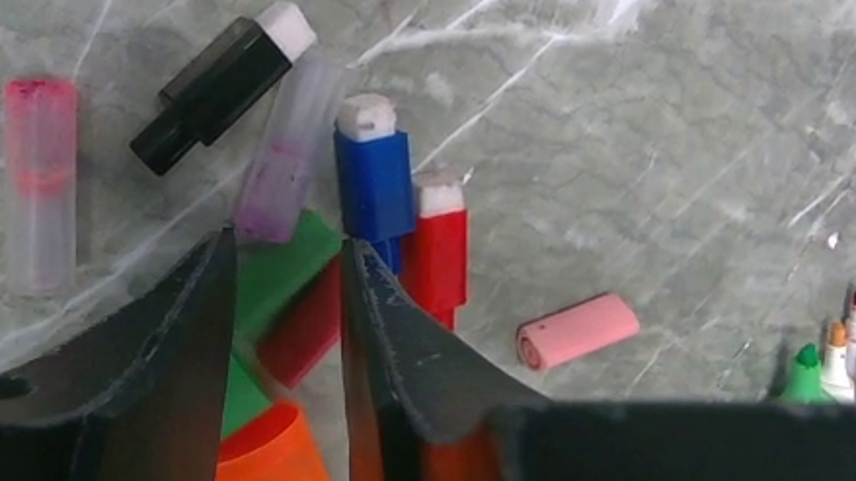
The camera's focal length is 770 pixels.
**Fingertips to the green cap @ [810, 376], what's the distance? Tell me briefly.**
18.5 centimetres.

